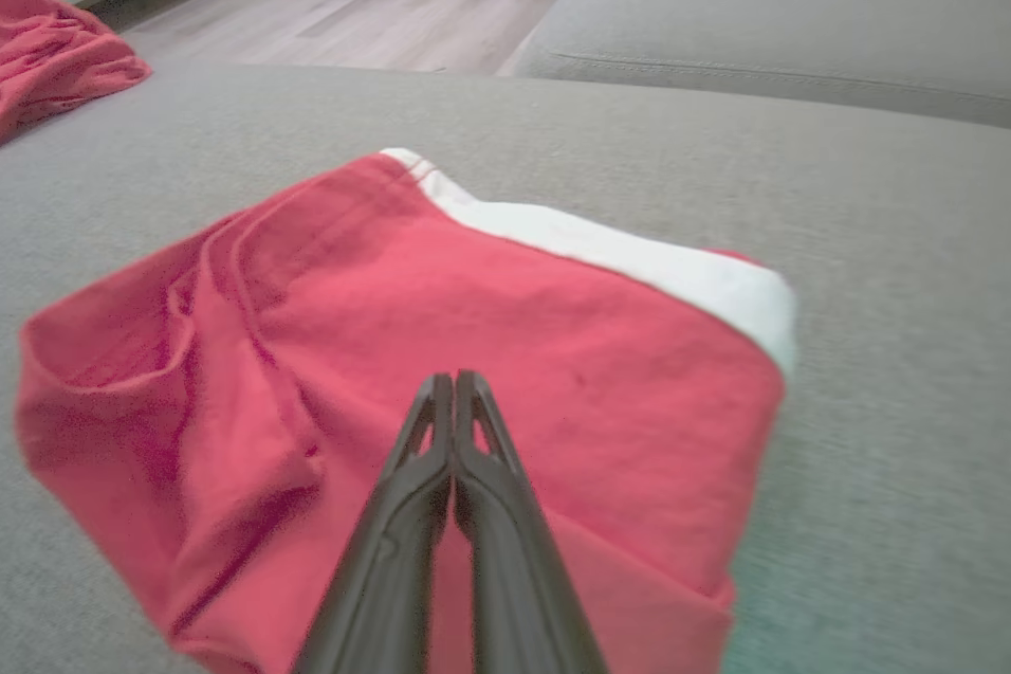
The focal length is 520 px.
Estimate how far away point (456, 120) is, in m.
0.304
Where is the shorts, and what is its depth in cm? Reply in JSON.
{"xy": [318, 338], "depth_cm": 14.1}
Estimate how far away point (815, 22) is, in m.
0.434
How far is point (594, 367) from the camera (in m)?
0.132
